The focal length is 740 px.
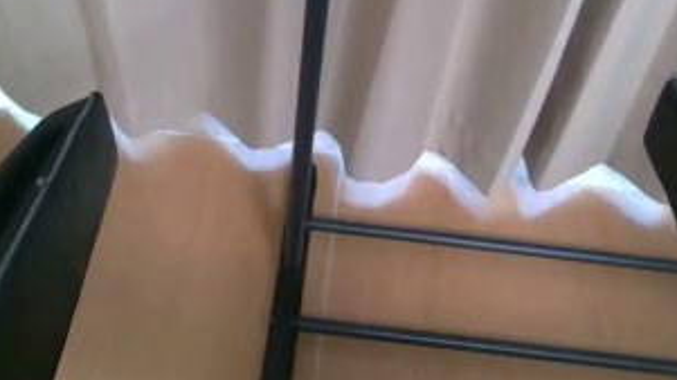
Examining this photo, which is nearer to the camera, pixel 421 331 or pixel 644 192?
pixel 421 331

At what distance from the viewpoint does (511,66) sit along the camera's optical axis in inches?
37.80

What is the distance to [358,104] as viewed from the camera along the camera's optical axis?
1020 millimetres

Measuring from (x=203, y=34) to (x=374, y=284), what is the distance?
1.383ft

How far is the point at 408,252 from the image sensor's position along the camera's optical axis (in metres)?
1.07

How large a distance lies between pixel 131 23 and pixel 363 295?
0.49m

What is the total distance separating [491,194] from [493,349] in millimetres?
246

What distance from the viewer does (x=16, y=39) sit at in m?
1.06

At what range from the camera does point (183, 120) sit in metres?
1.16

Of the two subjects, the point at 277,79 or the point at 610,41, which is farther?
the point at 277,79

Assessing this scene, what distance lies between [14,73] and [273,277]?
1.702 feet

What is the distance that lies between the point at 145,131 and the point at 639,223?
31.03 inches

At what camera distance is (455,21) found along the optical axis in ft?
3.12

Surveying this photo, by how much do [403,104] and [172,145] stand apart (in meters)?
0.40

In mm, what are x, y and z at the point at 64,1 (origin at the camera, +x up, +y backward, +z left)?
(263, -1001, 380)

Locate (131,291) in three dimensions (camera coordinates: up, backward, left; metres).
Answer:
(-0.135, -0.998, 0.278)

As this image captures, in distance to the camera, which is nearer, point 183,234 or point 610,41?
point 610,41

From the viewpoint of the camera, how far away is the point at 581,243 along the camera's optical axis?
1116mm

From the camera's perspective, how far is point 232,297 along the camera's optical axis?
100.2cm

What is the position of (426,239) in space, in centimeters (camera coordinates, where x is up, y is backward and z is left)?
(-7.1, -108.1, -12.8)

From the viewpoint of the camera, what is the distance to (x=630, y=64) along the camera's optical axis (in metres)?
0.96
